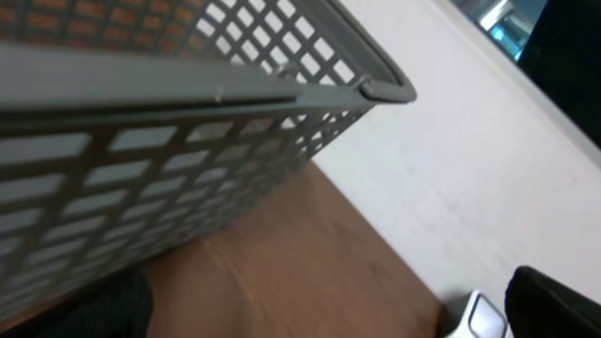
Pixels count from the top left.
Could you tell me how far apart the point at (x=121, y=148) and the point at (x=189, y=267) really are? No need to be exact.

0.29 m

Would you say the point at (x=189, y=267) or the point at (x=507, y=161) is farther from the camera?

The point at (x=507, y=161)

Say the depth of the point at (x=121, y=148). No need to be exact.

0.15 m

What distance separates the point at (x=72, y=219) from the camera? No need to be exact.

0.18 m

